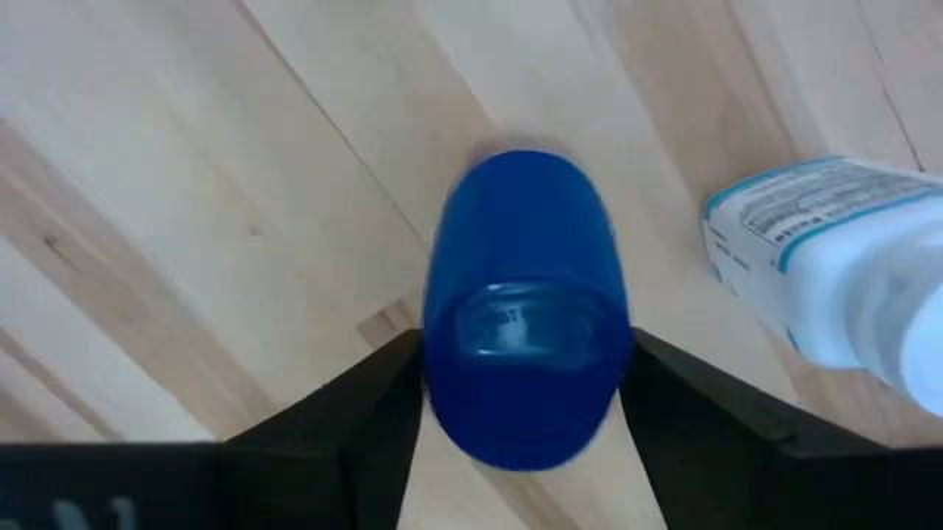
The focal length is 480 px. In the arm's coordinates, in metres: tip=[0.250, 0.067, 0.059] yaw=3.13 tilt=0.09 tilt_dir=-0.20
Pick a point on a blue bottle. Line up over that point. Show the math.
Blue bottle: at (523, 311)
Spot straight below the gripper: (527, 347)
Offset right in the image ≈ -0.002 m
Offset up in the image ≈ 0.019 m
Image right, in the arm's axes = (cos(yaw), sin(yaw)) = (cos(3.13), sin(3.13)) = (-1.000, 0.012)
Image up, in the arm's axes = (-sin(yaw), cos(yaw)) = (-0.012, -1.000)
Move = offset right · image right + offset up · image up = -0.002 · (-1.000, 0.012) + 0.019 · (-0.012, -1.000) = (0.002, -0.019) m
Goal = tip + move = (0.250, 0.067) + (0.002, -0.019) = (0.252, 0.048) m
Distance to move = √(0.002² + (-0.019)²) = 0.019 m
Lined up before moving (within 0.02 m)? 0.019 < 0.02, so yes
